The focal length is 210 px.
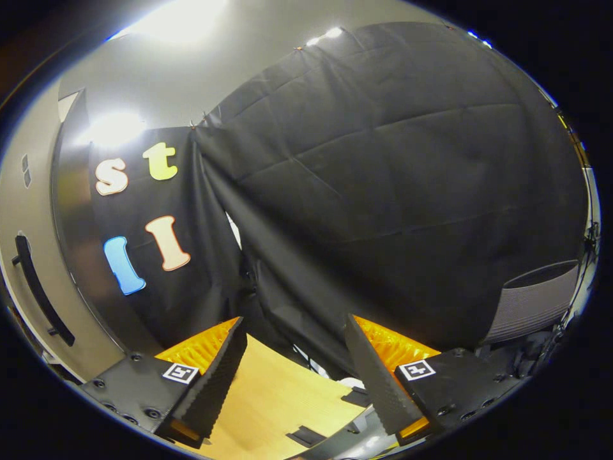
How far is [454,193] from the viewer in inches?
16.73

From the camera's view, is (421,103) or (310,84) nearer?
(421,103)

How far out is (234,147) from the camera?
2.921 ft

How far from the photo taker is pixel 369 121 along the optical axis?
51.1 cm

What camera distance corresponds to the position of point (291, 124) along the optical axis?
67.6 centimetres

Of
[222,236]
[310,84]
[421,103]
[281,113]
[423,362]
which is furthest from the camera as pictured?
[222,236]

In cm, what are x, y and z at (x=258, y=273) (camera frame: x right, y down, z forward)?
(-24.6, 25.8, 101.5)

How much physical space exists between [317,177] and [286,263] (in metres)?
0.41

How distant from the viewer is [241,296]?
1015mm

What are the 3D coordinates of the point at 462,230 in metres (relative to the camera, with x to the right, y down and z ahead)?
(0.425, 0.000, 0.434)

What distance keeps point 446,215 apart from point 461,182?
4.44 inches

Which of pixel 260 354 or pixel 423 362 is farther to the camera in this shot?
pixel 260 354

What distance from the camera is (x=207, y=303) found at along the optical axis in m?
0.95

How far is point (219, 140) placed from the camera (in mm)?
959

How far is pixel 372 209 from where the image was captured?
1.916 ft

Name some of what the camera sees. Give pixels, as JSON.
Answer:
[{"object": "black bar handle", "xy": [39, 291]}, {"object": "beige cabinet door", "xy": [15, 255]}]

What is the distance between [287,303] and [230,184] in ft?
2.39

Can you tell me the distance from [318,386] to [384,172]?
27.61 inches
